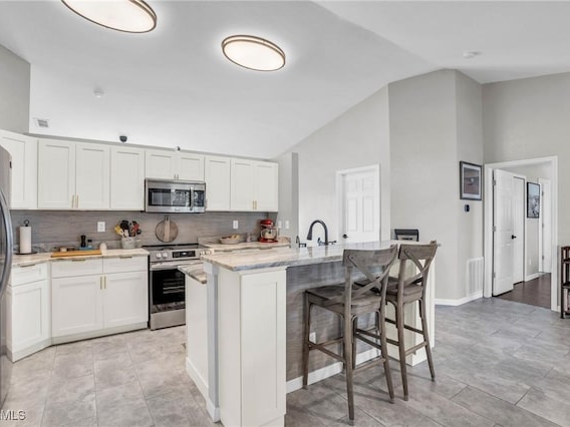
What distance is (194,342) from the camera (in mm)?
2319

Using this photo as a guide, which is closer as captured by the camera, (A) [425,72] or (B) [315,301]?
(B) [315,301]

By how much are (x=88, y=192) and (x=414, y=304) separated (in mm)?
3571

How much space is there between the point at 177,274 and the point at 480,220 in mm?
4514

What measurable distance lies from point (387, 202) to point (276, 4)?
3216 mm

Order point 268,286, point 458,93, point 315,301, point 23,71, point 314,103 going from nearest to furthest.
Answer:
1. point 268,286
2. point 315,301
3. point 23,71
4. point 458,93
5. point 314,103

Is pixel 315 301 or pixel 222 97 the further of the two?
pixel 222 97

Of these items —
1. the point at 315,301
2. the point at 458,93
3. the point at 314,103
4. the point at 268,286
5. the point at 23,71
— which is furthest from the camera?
the point at 314,103

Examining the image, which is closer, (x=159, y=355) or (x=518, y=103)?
(x=159, y=355)

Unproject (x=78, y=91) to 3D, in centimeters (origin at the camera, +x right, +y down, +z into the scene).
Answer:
(-279, -165, 401)

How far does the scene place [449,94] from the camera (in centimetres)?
436

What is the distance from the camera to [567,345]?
306 cm

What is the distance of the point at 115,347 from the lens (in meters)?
2.93

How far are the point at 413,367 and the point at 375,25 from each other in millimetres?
3364

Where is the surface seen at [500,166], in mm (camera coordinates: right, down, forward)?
(3292, -714, 4722)

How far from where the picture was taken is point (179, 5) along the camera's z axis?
9.00ft

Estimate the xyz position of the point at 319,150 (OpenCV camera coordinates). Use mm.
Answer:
(714, -1303, 6308)

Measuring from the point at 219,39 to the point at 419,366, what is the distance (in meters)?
3.73

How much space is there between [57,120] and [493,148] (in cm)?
688

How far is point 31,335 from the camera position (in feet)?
8.93

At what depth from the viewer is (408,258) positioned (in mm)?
2128

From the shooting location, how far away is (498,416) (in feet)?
6.43

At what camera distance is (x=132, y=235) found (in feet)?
12.3
